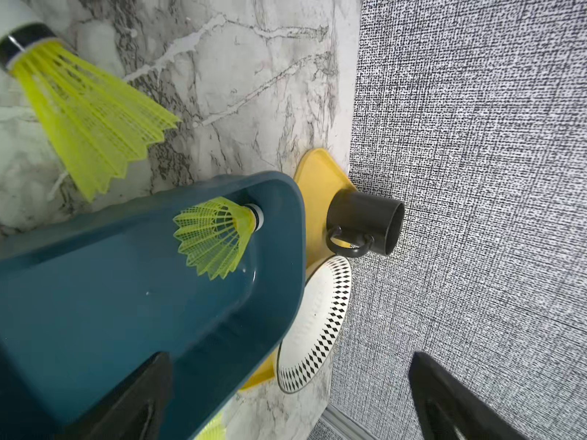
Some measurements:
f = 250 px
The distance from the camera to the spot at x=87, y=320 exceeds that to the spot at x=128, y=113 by 3.8 cm.
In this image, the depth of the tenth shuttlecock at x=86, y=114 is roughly 10.9 cm.
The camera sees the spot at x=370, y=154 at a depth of 44.6 cm.
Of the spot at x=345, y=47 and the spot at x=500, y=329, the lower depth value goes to the spot at x=345, y=47.
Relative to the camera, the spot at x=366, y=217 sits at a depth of 35.7 cm.
